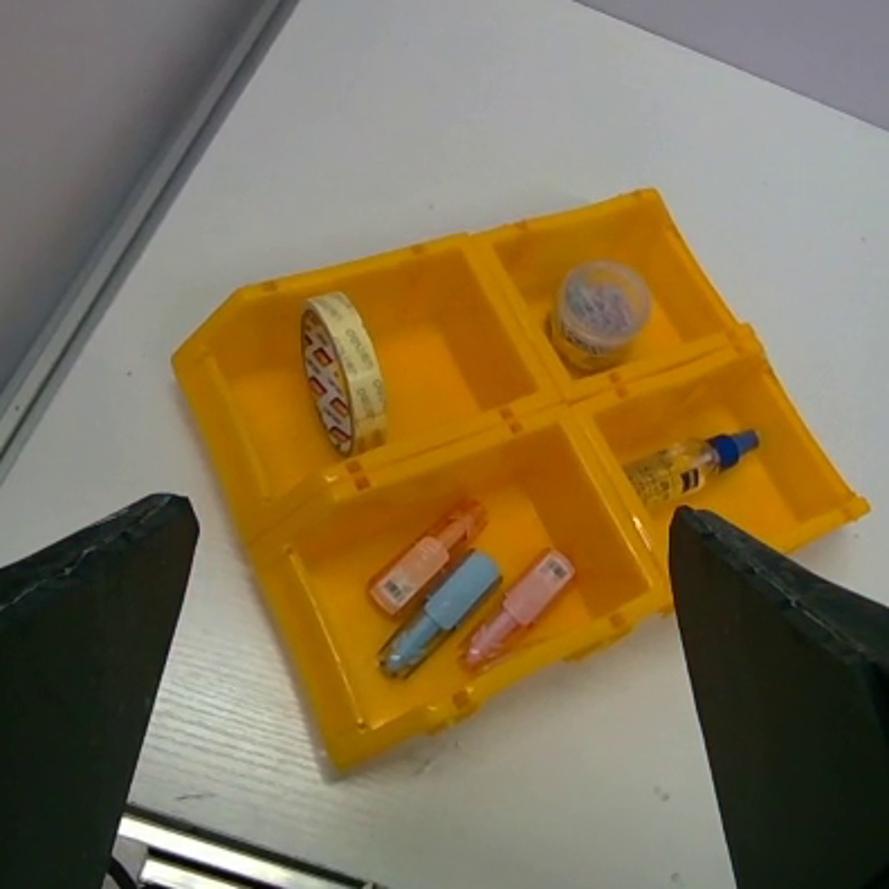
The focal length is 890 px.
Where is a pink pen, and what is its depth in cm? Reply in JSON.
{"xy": [539, 587], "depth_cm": 49.1}
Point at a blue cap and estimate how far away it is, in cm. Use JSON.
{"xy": [728, 447], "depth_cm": 55.1}
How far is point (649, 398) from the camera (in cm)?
50.2
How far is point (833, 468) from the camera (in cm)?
54.4
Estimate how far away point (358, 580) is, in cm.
48.3
